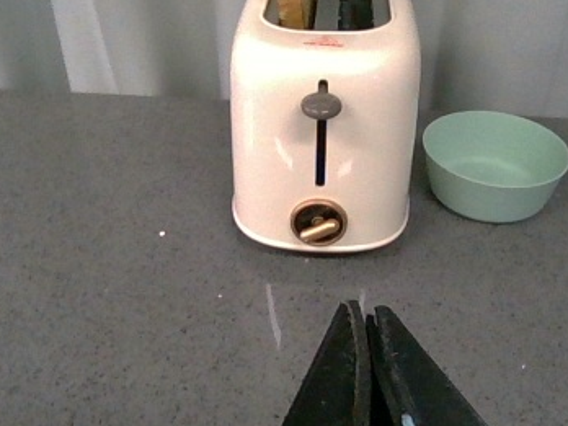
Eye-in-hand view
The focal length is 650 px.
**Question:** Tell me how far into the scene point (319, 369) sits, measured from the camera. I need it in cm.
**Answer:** 8.2 cm, roughly.

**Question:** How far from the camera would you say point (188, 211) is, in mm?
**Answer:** Somewhere near 543 mm.

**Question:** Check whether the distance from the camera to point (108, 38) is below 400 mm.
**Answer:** No

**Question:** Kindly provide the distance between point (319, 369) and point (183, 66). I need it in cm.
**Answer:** approx 66.6 cm

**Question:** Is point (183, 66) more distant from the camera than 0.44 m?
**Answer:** Yes

